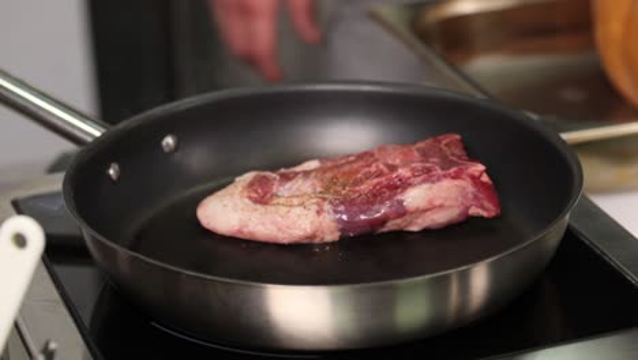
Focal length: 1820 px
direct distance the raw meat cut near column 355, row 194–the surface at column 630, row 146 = 0.21 meters.
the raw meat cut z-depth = 0.99 meters.
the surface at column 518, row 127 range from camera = 1.03 meters.
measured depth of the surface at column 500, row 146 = 1.04 meters.
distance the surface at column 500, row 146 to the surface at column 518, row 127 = 0.02 meters.
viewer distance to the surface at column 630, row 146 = 1.11 meters.
